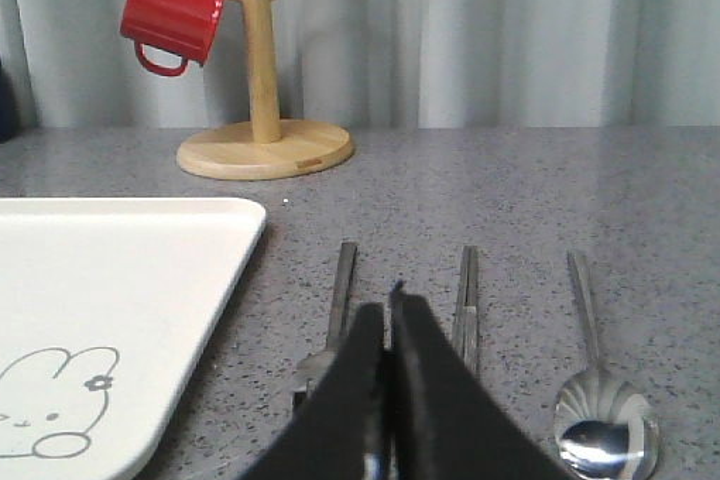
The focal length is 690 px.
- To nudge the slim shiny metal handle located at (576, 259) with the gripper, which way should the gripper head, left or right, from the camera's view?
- right
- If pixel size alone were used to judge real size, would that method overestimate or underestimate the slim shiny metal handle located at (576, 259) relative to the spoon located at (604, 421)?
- underestimate
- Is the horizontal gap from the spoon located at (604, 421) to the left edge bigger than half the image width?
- yes
